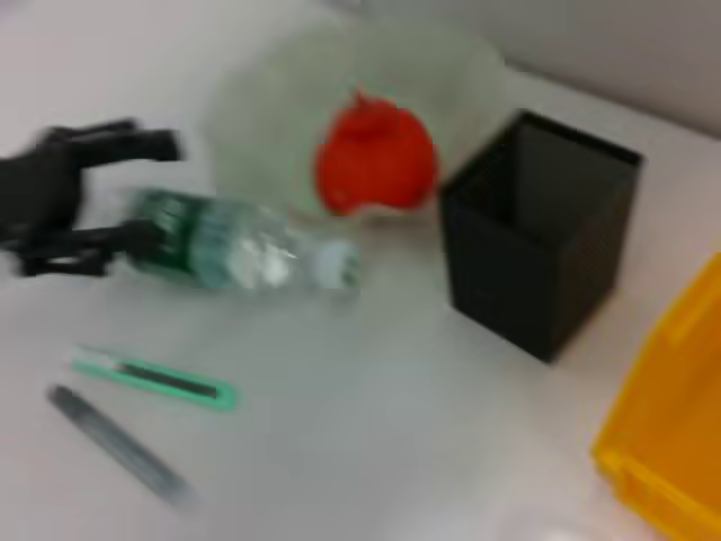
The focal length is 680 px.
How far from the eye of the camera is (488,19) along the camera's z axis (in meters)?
0.54

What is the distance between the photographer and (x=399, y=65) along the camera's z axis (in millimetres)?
544

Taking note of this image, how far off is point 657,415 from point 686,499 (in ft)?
0.20

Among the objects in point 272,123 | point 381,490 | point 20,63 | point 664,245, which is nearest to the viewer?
point 381,490

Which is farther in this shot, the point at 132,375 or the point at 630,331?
the point at 132,375

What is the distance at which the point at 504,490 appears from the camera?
352mm

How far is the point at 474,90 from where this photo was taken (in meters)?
0.50

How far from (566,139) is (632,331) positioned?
0.393 ft

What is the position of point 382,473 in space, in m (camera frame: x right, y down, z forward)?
(0.008, 0.109, 0.369)

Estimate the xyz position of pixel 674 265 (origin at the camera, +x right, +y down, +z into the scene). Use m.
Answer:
(0.184, -0.004, 0.414)

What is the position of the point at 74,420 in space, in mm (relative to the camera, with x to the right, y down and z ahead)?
(-179, 91, 422)

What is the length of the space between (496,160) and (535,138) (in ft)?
0.09

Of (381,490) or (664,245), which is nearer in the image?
(381,490)

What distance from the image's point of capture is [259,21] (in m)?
0.69

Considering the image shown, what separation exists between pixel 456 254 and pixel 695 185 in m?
0.19

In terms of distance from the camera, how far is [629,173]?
0.34 meters

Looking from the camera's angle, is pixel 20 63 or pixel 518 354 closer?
pixel 518 354

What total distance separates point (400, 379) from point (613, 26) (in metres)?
0.28

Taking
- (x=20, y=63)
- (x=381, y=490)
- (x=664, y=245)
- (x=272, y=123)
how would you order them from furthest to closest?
1. (x=20, y=63)
2. (x=272, y=123)
3. (x=664, y=245)
4. (x=381, y=490)

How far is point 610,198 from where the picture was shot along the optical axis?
0.32 metres

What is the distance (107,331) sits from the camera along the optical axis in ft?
1.54

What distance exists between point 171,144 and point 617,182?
28.3 centimetres

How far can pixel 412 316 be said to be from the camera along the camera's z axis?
0.43 m
